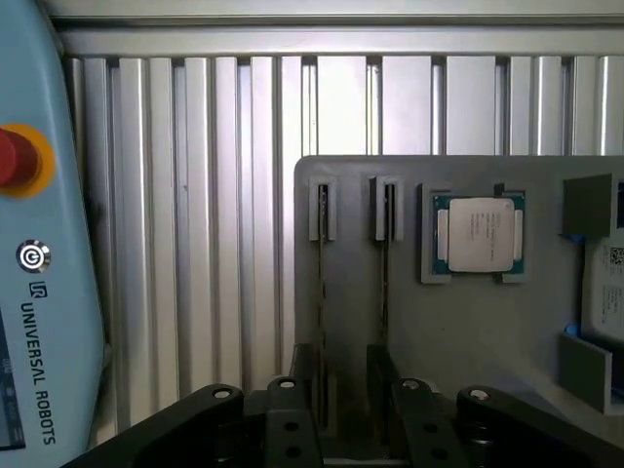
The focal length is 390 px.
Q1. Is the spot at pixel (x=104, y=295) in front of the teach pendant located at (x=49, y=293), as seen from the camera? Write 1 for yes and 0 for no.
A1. 0

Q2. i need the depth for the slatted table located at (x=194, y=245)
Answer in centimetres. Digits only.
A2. 23.8

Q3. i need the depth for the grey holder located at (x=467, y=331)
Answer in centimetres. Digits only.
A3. 23.3

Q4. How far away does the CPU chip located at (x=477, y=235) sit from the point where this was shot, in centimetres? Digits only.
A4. 21.7

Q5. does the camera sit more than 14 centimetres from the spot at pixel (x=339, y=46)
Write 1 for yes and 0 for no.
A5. 1

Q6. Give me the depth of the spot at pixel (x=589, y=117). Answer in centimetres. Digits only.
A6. 23.6

